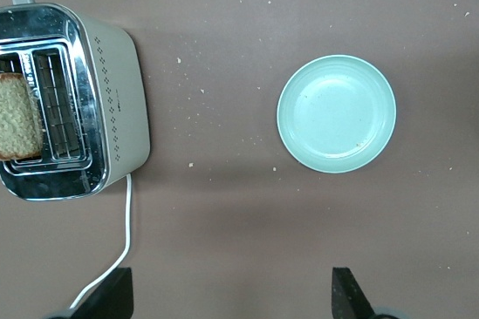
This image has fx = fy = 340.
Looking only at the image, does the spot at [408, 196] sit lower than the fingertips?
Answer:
No.
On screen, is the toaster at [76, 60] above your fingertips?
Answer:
Yes.
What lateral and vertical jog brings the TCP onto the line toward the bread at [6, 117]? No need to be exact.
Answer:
Left by 29 centimetres, up by 8 centimetres.
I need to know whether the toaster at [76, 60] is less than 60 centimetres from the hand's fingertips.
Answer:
Yes.
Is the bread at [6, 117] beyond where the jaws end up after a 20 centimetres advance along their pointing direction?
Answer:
Yes.
